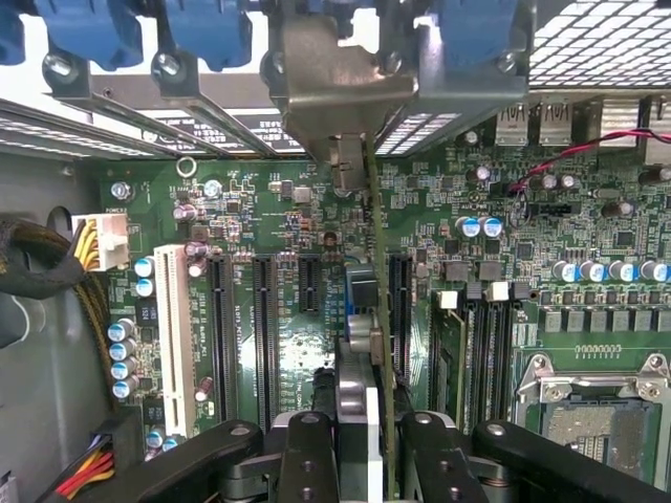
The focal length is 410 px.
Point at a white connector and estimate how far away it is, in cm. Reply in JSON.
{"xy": [110, 241], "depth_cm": 17.1}
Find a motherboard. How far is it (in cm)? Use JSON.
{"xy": [529, 319], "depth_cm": 19.2}
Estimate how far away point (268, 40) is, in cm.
7.3
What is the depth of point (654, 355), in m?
0.193
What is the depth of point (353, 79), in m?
0.076
